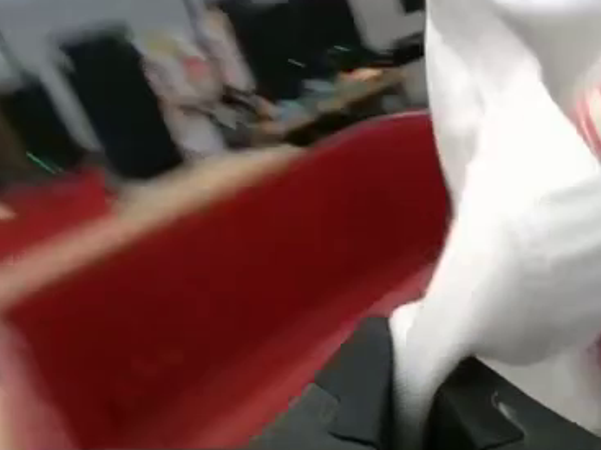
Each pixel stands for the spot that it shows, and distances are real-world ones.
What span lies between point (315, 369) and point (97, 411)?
0.233 metres

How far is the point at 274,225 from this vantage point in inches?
26.01

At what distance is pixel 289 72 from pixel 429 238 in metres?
2.984

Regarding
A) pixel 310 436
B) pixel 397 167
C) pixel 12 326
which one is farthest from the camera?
pixel 397 167

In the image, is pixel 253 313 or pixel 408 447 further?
pixel 253 313

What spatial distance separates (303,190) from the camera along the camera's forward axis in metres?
0.681

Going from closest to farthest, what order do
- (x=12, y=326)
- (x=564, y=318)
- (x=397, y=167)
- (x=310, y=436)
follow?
(x=310, y=436), (x=564, y=318), (x=12, y=326), (x=397, y=167)

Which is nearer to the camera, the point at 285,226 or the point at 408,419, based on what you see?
the point at 408,419

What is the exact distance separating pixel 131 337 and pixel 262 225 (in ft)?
0.643

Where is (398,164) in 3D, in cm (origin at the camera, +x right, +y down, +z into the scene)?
(13.7, -8.3, 73.0)

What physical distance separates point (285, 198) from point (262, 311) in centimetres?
14.3

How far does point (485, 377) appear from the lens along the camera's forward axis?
0.074 m

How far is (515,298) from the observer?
0.276ft

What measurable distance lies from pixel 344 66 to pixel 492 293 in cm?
358.4

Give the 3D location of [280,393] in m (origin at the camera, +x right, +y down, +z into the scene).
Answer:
(-0.021, 0.187, 0.584)

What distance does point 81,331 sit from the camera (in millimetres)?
556

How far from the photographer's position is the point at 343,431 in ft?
0.198

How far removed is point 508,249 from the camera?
85mm

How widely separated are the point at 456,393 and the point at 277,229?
23.47 inches

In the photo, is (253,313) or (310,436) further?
(253,313)

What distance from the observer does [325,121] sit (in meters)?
3.072

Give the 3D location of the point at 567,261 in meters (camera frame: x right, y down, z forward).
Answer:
(0.045, 0.006, 0.085)

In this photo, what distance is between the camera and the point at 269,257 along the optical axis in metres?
0.659
